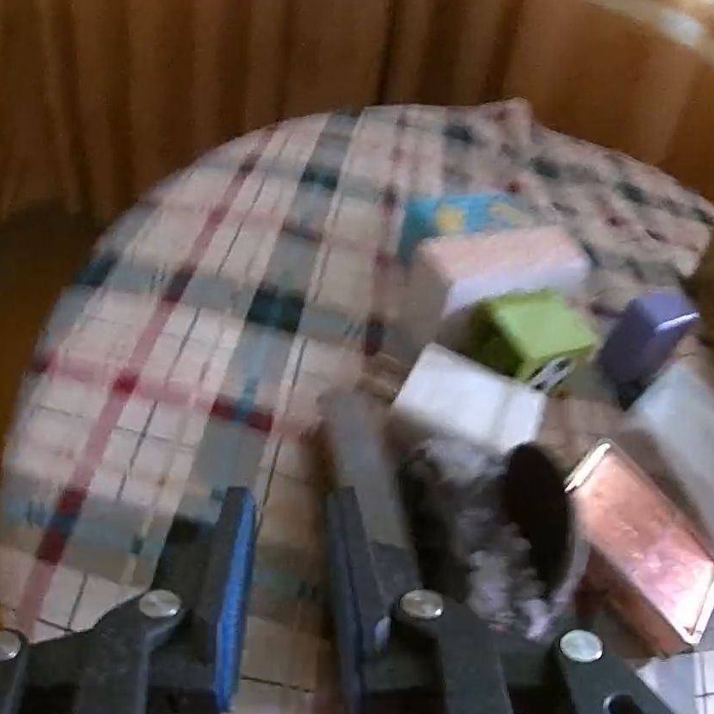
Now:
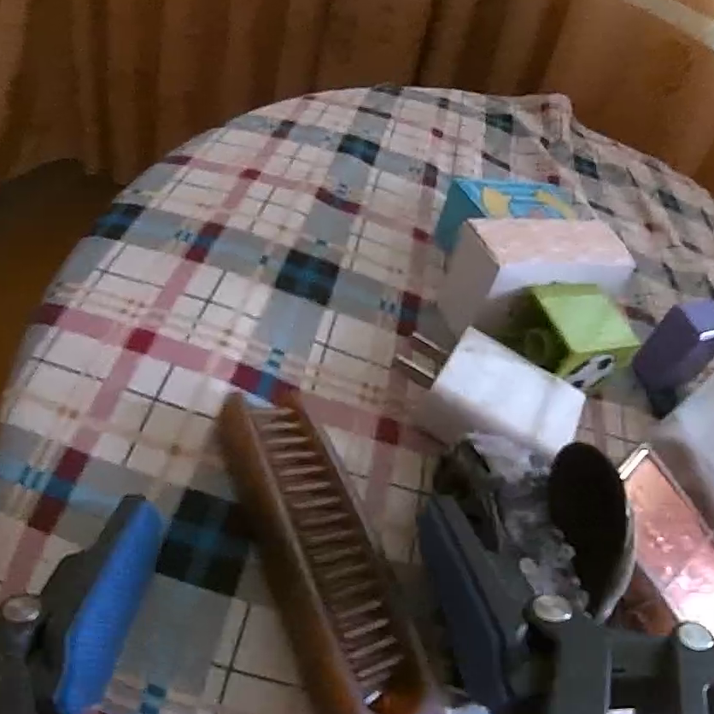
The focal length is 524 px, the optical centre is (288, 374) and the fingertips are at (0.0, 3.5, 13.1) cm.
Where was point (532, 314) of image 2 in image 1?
[488, 325]
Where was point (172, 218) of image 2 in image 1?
[148, 262]
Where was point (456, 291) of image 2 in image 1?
[417, 309]
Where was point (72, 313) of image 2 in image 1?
[61, 360]
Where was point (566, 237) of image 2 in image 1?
[519, 247]
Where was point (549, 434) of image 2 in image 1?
[507, 436]
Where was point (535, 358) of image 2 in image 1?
[496, 365]
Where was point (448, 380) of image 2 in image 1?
[408, 394]
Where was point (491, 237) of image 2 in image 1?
[445, 254]
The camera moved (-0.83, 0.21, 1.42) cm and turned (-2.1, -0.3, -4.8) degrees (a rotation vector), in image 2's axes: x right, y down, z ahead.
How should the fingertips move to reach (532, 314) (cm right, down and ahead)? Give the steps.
Match in image 1: (488, 325)
Lens distortion: too large to triangulate
Depth ~ 16.8 cm
Right of the camera ~ 8.5 cm
Down from the camera ~ -2.1 cm
Offset = (right, down, depth) - fingertips = (8.5, -2.1, 16.8) - (0.0, 3.5, 13.1) = (8.5, -5.6, 3.7) cm
Would the fingertips close on that exact spot? no
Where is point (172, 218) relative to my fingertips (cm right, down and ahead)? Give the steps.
Match in image 1: (148, 262)
Lens distortion: too large to triangulate
Depth ~ 19.8 cm
Right of the camera ~ -4.6 cm
Down from the camera ~ -6.2 cm
Offset = (right, down, depth) - fingertips = (-4.6, -6.2, 19.8) - (0.0, 3.5, 13.1) = (-4.6, -9.7, 6.7) cm
Would the fingertips close on that exact spot? no
